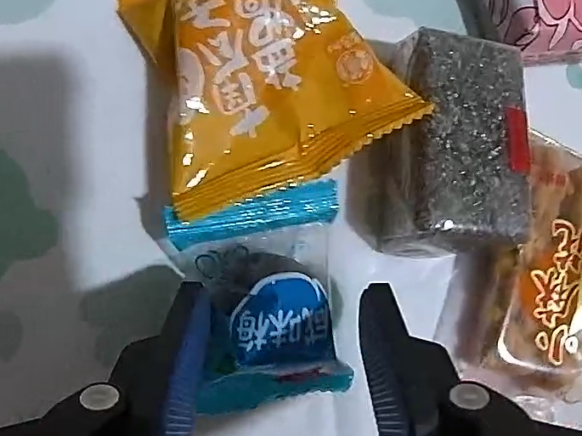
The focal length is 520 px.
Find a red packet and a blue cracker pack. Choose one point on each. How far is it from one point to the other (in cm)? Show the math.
Red packet: pixel (548, 10), depth ≈ 15.2 cm
Blue cracker pack: pixel (260, 256), depth ≈ 13.4 cm
Offset across the image ≈ 11.9 cm
Depth offset = 15.2 − 13.4 = 1.8 cm
Straight-line distance = √(offset across the image² + depth offset²) = √(11.9² + 1.8²) = 12.0 cm
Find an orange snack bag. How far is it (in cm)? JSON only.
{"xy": [279, 91], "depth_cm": 13.0}
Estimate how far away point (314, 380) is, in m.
0.11
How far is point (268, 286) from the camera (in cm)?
11.3
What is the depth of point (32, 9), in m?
0.14
